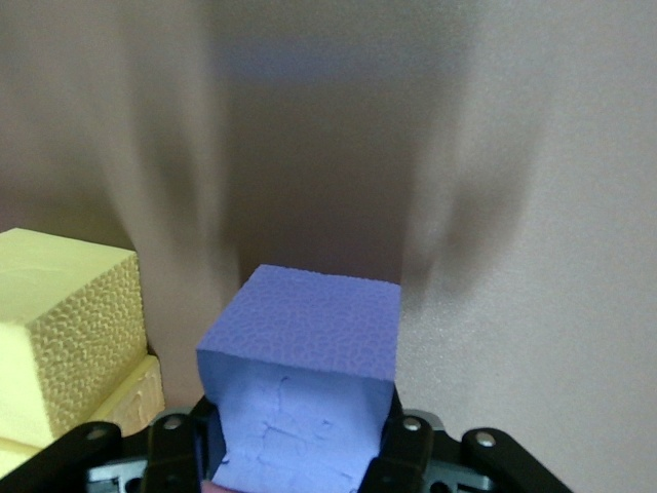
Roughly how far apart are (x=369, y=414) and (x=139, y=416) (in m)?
0.137

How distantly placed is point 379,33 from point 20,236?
17.7 centimetres

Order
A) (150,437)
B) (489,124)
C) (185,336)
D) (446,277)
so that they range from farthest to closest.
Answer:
(185,336), (446,277), (489,124), (150,437)

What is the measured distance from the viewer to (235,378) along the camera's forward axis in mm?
120

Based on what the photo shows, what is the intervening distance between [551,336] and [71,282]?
18.8cm

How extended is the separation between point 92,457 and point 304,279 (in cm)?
8.6

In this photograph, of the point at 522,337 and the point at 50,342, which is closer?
the point at 50,342

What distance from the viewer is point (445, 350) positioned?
168 mm

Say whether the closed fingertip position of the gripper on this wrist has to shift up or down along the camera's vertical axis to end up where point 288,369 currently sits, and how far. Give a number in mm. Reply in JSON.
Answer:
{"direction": "up", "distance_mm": 28}

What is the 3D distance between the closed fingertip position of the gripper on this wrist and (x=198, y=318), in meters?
0.064

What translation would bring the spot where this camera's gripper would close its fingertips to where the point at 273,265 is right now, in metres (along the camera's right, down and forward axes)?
(-0.014, -0.056, 0.002)

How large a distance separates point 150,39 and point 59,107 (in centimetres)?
5.1

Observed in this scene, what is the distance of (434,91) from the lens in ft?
0.424

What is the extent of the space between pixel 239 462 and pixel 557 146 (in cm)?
14.9

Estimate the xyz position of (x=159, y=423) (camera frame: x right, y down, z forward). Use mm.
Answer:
(-50, 50, 115)

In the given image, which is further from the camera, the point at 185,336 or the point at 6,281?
the point at 185,336

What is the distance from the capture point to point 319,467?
0.128 metres

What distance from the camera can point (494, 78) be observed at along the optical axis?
12.5 centimetres

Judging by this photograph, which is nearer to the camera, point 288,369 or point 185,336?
point 288,369

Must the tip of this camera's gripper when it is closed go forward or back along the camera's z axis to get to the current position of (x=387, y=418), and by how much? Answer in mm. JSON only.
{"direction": "back", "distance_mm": 44}

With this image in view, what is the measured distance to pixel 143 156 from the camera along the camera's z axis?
0.158 m

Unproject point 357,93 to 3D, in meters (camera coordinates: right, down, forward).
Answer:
(0.009, -0.053, 0.134)

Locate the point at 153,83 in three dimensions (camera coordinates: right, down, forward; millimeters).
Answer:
(-66, -62, 146)

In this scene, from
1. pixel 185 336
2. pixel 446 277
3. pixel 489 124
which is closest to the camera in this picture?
pixel 489 124

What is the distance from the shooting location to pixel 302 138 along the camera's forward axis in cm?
14.3

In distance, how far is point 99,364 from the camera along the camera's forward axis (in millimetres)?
167

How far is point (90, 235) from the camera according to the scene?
179 millimetres
